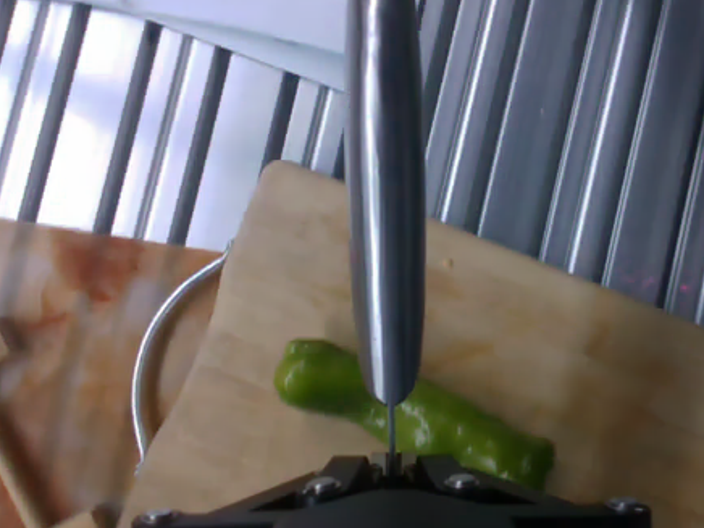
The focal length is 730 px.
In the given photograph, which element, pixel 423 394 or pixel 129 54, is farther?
pixel 129 54

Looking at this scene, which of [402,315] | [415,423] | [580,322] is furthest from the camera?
[580,322]

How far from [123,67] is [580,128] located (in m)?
0.26

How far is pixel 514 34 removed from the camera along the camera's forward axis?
1.379 ft

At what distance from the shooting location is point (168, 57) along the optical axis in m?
0.42

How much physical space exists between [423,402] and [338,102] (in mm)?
177

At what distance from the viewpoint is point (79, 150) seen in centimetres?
41.6

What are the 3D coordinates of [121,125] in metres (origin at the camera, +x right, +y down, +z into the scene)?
(-0.127, -0.077, 0.417)

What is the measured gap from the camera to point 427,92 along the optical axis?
0.42m

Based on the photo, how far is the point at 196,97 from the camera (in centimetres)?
41.8

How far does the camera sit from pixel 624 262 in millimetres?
414

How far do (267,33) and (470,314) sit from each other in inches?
7.53

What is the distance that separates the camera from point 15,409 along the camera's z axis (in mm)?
408

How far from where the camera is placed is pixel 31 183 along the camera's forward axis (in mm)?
415

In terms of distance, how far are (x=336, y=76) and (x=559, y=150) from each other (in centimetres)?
13.5

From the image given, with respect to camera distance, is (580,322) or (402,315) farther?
(580,322)

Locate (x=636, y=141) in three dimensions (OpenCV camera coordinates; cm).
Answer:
(16.7, -7.2, 41.8)

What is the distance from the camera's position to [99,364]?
16.11 inches

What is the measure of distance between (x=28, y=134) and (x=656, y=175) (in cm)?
35.6

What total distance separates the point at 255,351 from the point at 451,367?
10.5cm

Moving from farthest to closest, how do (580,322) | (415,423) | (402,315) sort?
(580,322) → (415,423) → (402,315)

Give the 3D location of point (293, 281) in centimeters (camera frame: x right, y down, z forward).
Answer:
(-3.2, 1.0, 39.5)

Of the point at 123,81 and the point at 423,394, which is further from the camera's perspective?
the point at 123,81
